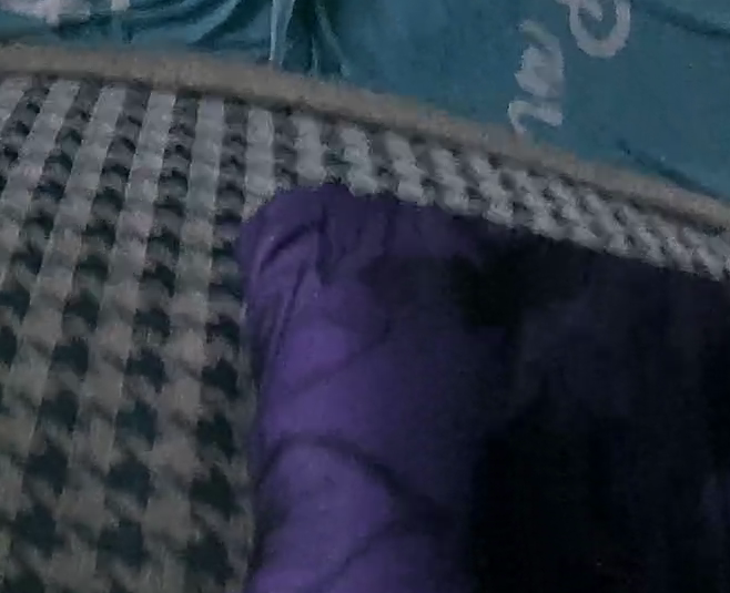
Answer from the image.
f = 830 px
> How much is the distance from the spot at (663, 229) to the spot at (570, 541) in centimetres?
32.3 cm
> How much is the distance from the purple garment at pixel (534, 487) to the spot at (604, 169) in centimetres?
34.1 cm
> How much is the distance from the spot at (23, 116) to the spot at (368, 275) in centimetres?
21.4 cm
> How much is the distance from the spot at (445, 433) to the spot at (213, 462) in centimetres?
8.5 cm
